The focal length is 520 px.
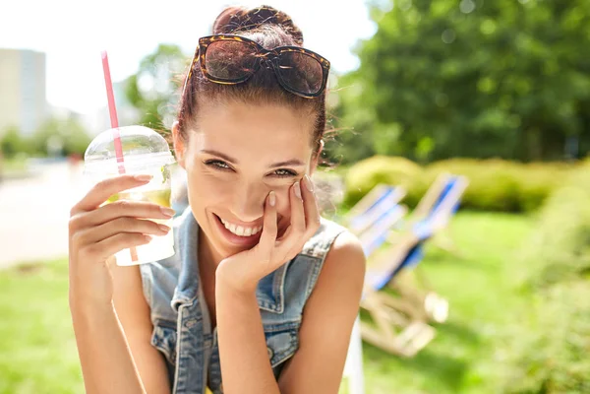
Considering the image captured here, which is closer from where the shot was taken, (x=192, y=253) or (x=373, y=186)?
(x=192, y=253)

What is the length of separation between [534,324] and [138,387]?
2.79 m

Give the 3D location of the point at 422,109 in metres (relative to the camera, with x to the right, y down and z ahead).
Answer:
(6.00, -4.10, 24.44)

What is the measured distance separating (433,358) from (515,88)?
2290 cm

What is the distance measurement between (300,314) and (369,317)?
13.3 ft

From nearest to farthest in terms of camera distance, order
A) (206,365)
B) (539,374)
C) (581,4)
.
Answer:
(206,365)
(539,374)
(581,4)

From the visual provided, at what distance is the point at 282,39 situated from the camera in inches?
60.3

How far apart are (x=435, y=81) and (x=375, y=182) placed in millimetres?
11730

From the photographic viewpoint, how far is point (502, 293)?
6.21m

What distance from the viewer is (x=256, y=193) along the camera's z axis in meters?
1.45

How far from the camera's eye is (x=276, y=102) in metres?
1.45

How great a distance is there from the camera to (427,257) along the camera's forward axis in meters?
8.34

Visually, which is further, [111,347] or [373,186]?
[373,186]

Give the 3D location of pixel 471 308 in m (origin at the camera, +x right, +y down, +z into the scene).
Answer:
(1.96, 1.24, 5.77)

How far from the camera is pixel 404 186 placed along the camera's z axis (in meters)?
14.5

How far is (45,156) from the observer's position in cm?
6788

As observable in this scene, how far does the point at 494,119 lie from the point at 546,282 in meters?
20.1

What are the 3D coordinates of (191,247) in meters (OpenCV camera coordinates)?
(-0.36, 0.17, 1.78)

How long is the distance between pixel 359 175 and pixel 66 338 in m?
11.0

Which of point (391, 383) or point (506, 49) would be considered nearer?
point (391, 383)

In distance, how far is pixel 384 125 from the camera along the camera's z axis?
25766 millimetres

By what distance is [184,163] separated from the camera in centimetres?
166

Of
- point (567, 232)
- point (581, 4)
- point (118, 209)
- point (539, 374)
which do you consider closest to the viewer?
point (118, 209)
